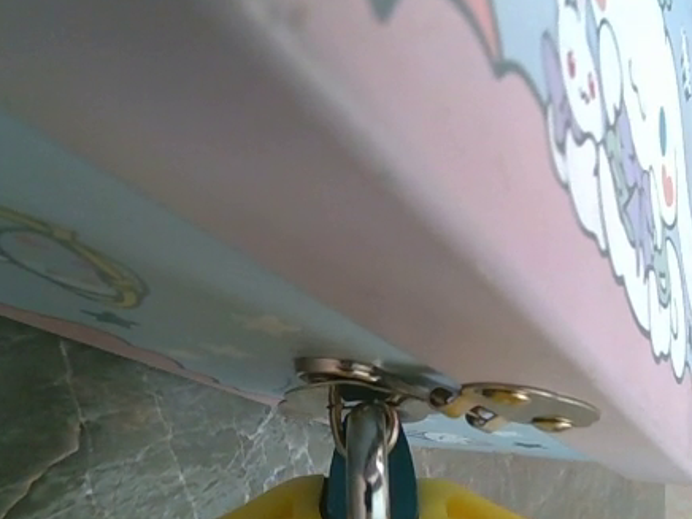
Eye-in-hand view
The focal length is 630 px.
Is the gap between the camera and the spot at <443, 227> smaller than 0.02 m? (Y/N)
N.
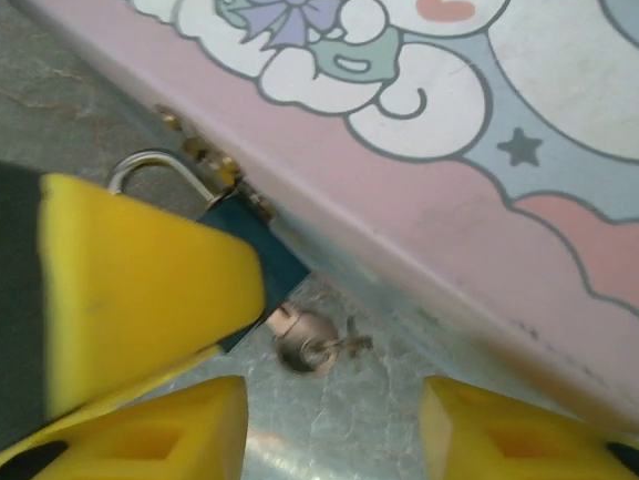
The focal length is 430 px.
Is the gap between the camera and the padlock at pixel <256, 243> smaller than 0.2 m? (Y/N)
Y.
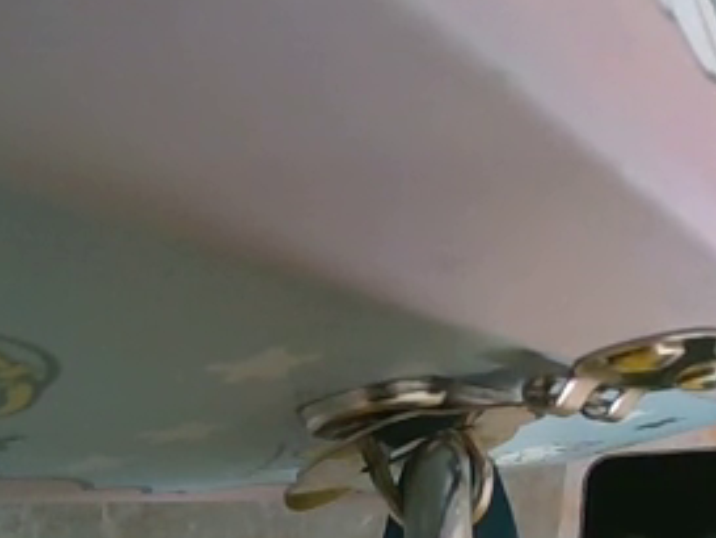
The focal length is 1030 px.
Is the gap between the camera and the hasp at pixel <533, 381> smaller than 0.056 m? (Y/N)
N.
